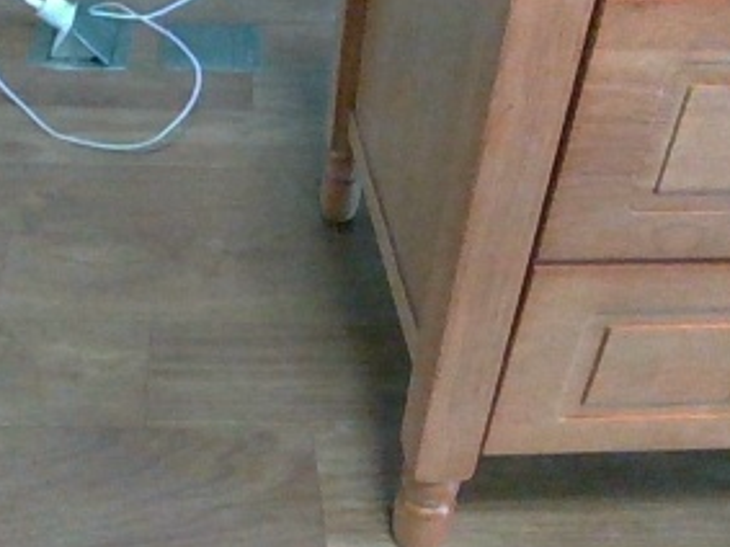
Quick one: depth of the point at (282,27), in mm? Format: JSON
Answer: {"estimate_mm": 1296}
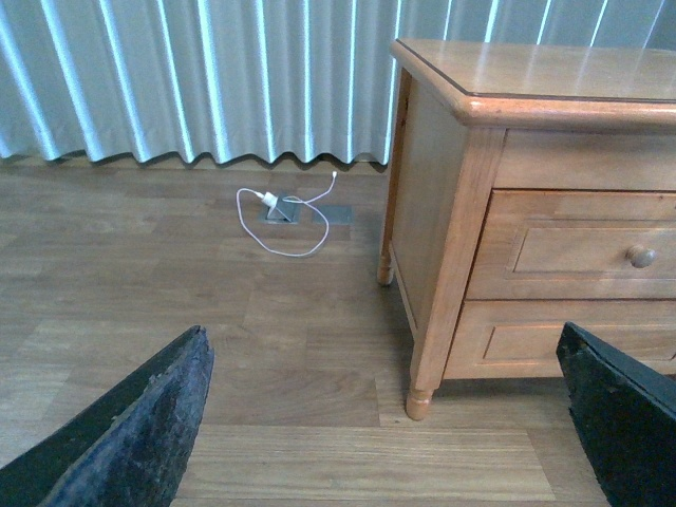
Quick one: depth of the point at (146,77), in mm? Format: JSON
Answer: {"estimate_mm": 1282}
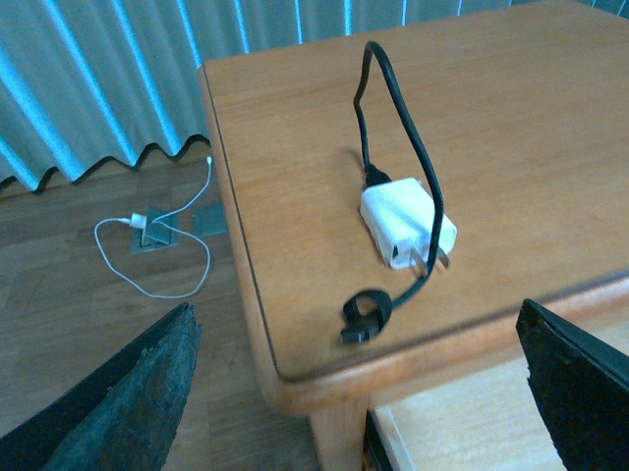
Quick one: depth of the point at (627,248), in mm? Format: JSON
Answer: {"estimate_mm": 222}
